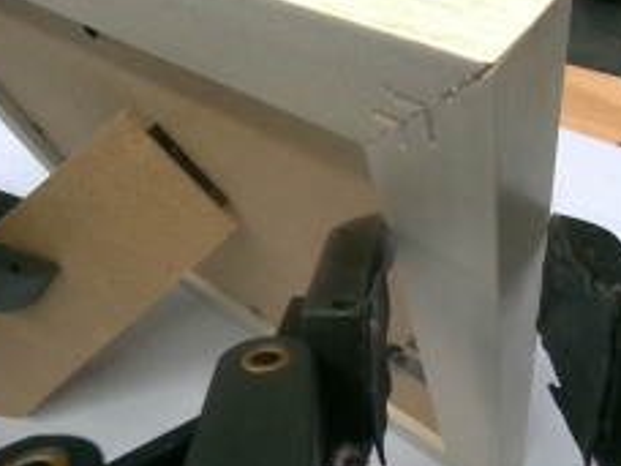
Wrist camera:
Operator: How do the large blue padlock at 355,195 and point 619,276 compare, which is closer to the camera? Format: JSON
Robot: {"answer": null}
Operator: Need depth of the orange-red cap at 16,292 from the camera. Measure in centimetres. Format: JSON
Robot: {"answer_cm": null}
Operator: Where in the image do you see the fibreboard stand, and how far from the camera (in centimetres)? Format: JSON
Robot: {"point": [118, 246], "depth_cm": 21.5}
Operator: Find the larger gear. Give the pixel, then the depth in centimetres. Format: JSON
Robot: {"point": null, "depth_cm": null}
